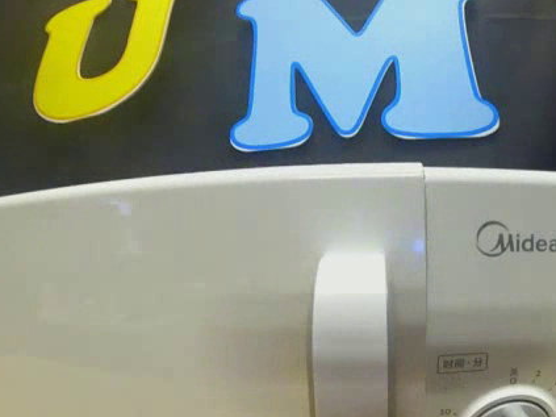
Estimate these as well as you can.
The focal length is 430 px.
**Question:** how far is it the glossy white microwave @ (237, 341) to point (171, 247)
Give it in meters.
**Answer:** 0.045m.

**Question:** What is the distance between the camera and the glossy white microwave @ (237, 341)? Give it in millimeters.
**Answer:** 143mm.

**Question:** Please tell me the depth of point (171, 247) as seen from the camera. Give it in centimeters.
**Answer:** 15.1cm.

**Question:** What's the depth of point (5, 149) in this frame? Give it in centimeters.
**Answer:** 64.6cm.

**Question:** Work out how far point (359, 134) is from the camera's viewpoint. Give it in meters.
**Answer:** 0.502m.

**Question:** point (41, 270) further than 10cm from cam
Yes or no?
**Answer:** Yes.

